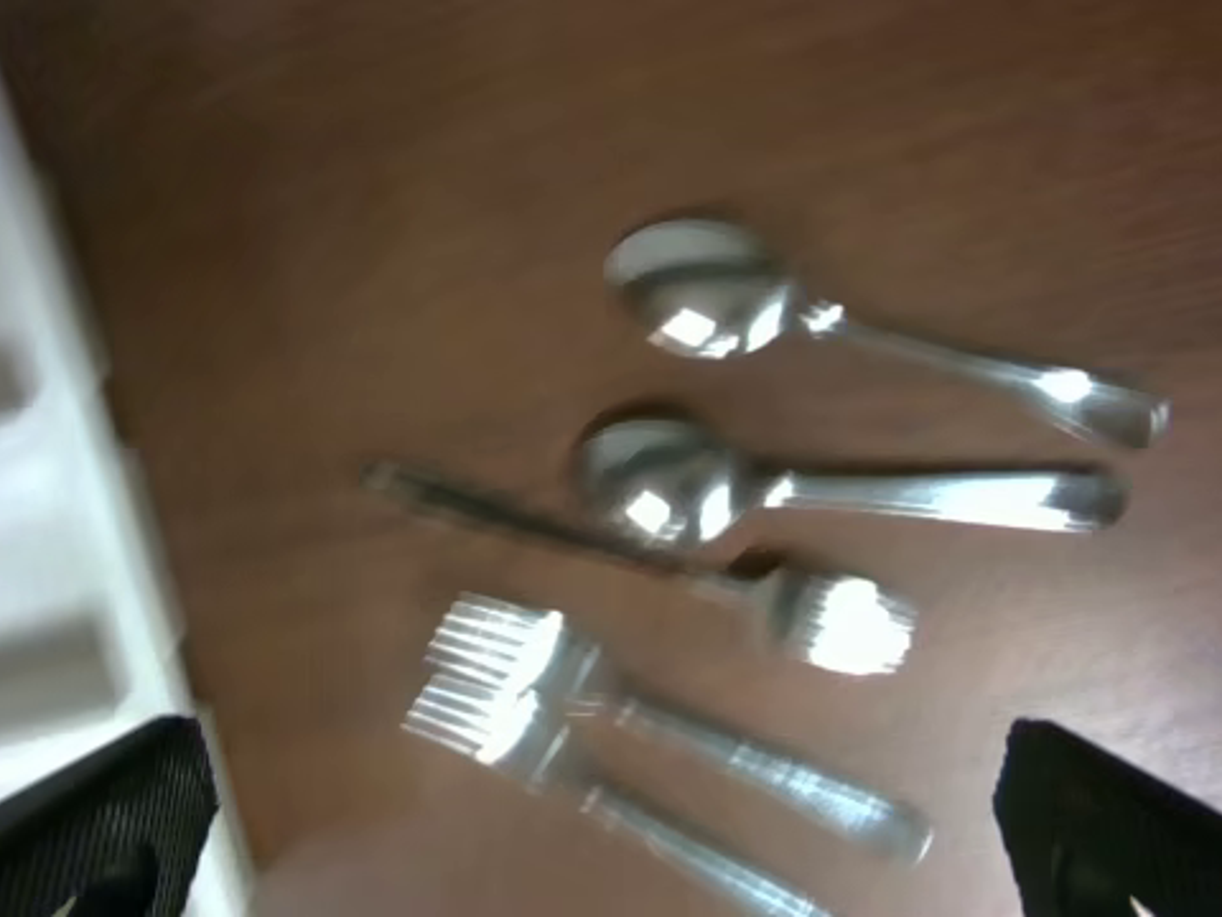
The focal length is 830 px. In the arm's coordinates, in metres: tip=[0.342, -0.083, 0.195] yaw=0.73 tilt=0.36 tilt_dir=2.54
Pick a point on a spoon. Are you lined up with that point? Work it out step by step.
Spoon: pixel (668, 485)
Where the gripper would land: (648, 510)
Error right in the picture ~ 0.007 m
Error up in the picture ~ 0.010 m
Picture right, in the arm's axes = (cos(yaw), sin(yaw)) = (cos(0.73), sin(0.73)) = (0.745, 0.667)
Picture up, in the arm's axes = (-sin(yaw), cos(yaw)) = (-0.667, 0.745)
Move = error right * picture right + error up * picture up = 0.007 * (0.745, 0.667) + 0.010 * (-0.667, 0.745) = (-0.001, 0.012) m
Goal = tip + move = (0.342, -0.083) + (-0.001, 0.012) = (0.341, -0.071) m
Length of the move = sqrt((-0.001)**2 + 0.012**2) = 0.012 m
Lined up (within 0.02 m)? 0.012 < 0.02, so yes
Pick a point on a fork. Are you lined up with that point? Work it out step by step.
Fork: pixel (505, 645)
Where the gripper would land: (648, 510)
Error right in the picture ~ -0.052 m
Error up in the picture ~ -0.052 m
Picture right, in the arm's axes = (cos(yaw), sin(yaw)) = (cos(0.73), sin(0.73)) = (0.745, 0.667)
Picture up, in the arm's axes = (-sin(yaw), cos(yaw)) = (-0.667, 0.745)
Move = error right * picture right + error up * picture up = -0.052 * (0.745, 0.667) + (-0.052) * (-0.667, 0.745) = (-0.004, -0.073) m
Goal = tip + move = (0.342, -0.083) + (-0.004, -0.073) = (0.338, -0.156) m
Length of the move = sqrt((-0.004)**2 + (-0.073)**2) = 0.073 m
Lined up (within 0.02 m)? 0.073 >= 0.02, so no
